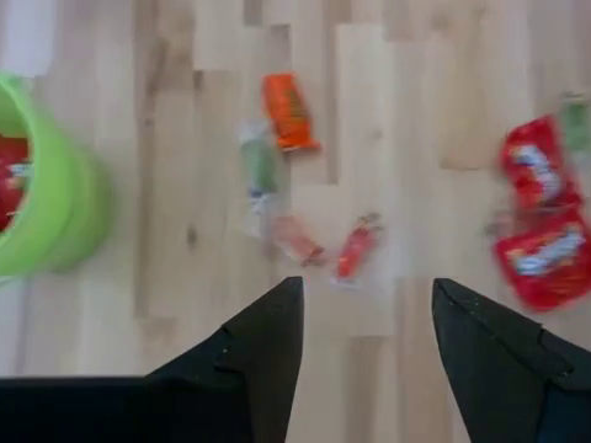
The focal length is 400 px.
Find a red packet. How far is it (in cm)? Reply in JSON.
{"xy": [549, 259], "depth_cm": 32.7}
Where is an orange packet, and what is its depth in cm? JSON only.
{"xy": [285, 103], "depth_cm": 34.0}
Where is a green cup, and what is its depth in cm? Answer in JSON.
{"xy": [54, 233], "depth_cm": 26.0}
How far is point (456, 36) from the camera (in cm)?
36.9
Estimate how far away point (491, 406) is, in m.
0.075
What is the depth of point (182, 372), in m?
0.059
